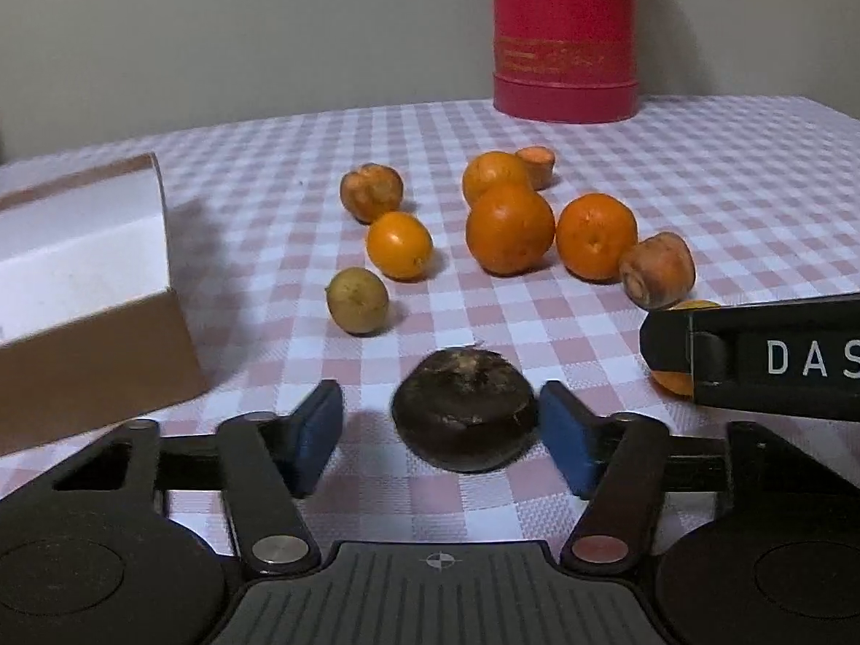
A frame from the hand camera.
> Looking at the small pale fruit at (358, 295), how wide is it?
approximately 1 in
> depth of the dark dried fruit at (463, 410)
approximately 6 in
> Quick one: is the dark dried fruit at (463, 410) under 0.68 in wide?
no
